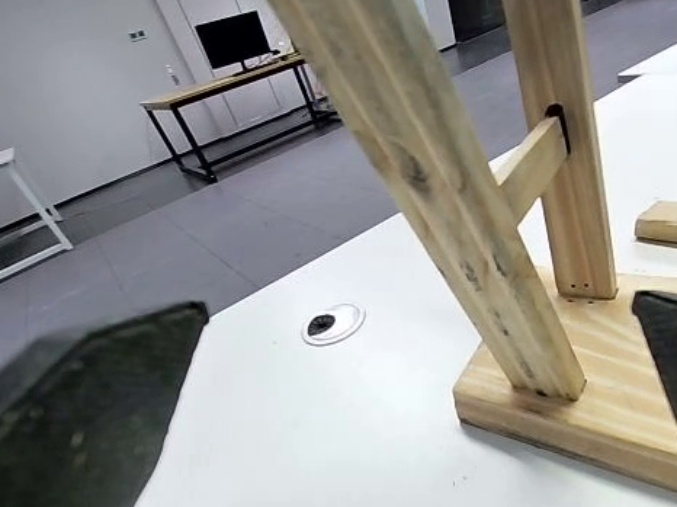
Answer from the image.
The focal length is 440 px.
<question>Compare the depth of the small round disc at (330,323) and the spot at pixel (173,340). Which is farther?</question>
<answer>The small round disc at (330,323).</answer>
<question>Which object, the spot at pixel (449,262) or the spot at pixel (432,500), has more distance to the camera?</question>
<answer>The spot at pixel (432,500).</answer>
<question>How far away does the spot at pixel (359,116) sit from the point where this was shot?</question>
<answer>160 millimetres.</answer>
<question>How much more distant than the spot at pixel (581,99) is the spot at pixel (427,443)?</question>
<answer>33 millimetres.</answer>
